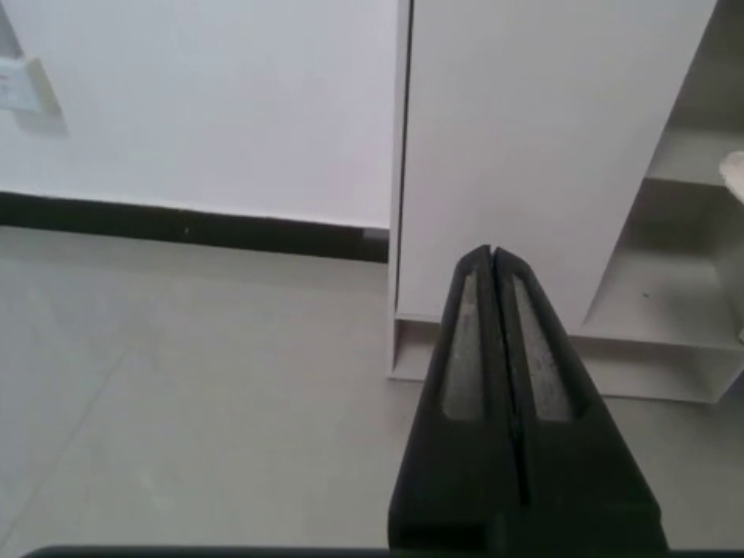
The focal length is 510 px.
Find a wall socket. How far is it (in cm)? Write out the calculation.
Pixel: (13, 77)
Edge pixels: (14, 60), (14, 109)
Apparent size = 109 - 60 = 49 px
Actual size ≈ 4.9 cm
Distance from the camera = focal length * actual size / apparent size = 510 * 4.9 / 49 = 51.0 cm
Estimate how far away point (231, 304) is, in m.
0.57
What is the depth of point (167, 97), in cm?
51.6
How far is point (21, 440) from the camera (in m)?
0.44
